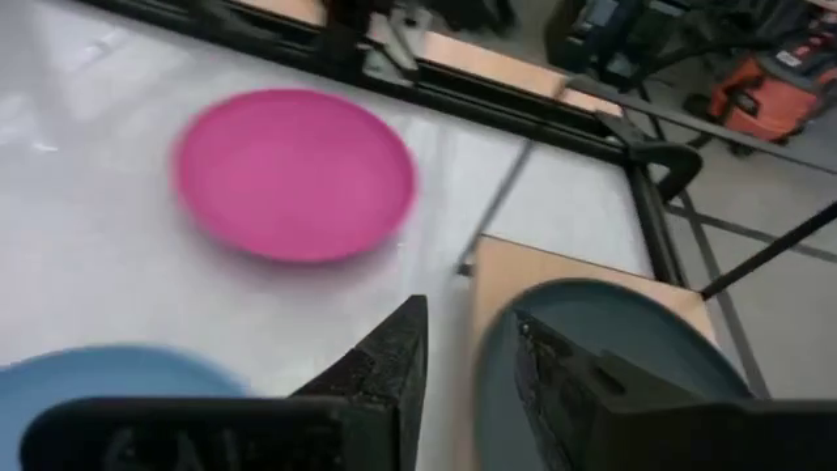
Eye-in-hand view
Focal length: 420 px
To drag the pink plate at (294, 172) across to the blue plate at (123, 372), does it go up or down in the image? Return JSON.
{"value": "down"}
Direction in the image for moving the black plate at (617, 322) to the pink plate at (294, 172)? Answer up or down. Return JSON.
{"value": "up"}
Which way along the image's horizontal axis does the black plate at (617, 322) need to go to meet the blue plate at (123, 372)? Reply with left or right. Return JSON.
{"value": "left"}
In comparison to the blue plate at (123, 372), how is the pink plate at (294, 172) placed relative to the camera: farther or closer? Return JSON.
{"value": "farther"}
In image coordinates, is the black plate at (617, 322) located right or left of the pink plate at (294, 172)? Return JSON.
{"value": "right"}
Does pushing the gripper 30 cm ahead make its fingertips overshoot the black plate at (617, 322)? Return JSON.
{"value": true}
